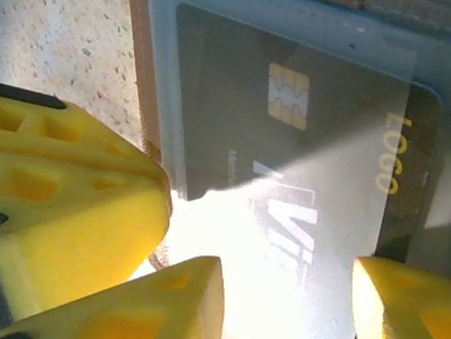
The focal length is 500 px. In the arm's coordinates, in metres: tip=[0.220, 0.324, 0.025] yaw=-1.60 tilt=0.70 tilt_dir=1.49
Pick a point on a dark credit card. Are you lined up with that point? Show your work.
Dark credit card: at (293, 142)
Going straight down, the gripper lands at: (320, 253)
Offset right in the picture ≈ -0.006 m
Offset up in the picture ≈ 0.024 m
Picture right, in the arm's axes = (cos(yaw), sin(yaw)) = (cos(-1.60), sin(-1.60)) = (-0.029, -1.000)
Picture up, in the arm's axes = (-sin(yaw), cos(yaw)) = (1.000, -0.029)
Move = offset right × picture right + offset up × picture up = -0.006 × (-0.029, -1.000) + 0.024 × (1.000, -0.029) = (0.024, 0.005) m
Target = tip + move = (0.220, 0.324) + (0.024, 0.005) = (0.244, 0.329) m
Length of the move = √(0.024² + 0.005²) = 0.025 m
Lined up (within 0.02 m)? 0.025 ≥ 0.02, so no
